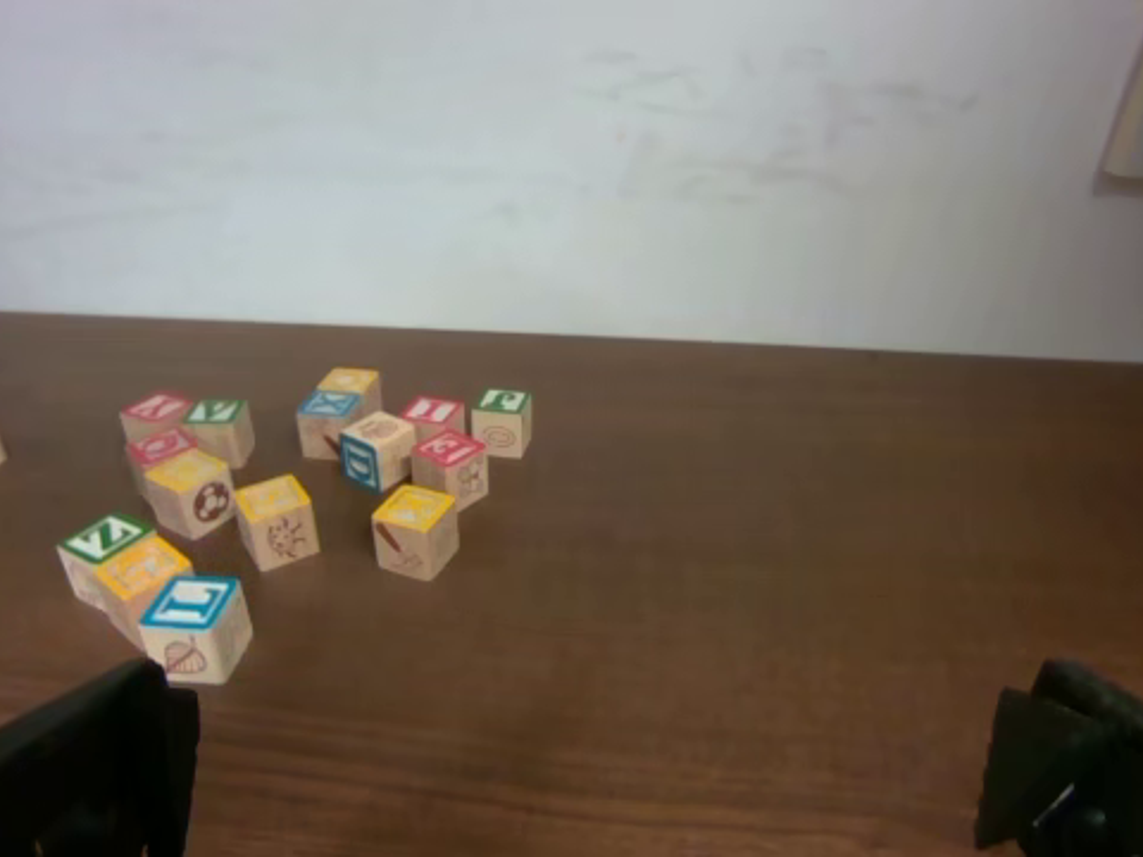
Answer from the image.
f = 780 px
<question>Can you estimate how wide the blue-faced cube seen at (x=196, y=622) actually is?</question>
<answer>Roughly 4.2 cm.</answer>
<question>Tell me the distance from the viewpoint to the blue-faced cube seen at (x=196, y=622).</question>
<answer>Roughly 29.9 cm.</answer>
